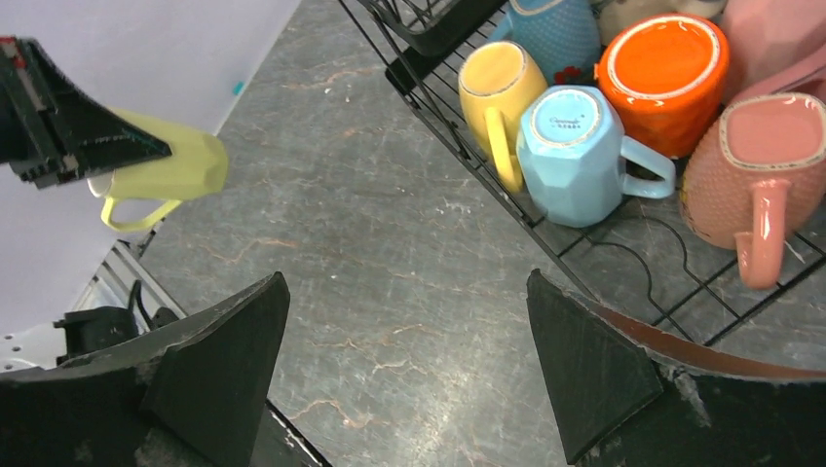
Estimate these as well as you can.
Q: Which way, left or right in the image, would the pale yellow cup at (503, 83) be shoved if the pink mug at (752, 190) were pushed straight into it?
A: Left
Q: For someone opposite the camera, to bring the light blue cup at (575, 146) closer to the pink mug, should I say move it to your left or right?
A: Left
Q: If the gripper's lateral error is its position minus the pale yellow cup at (503, 83)'s, with leftward positive in the camera view, is that error positive or negative?
A: Positive
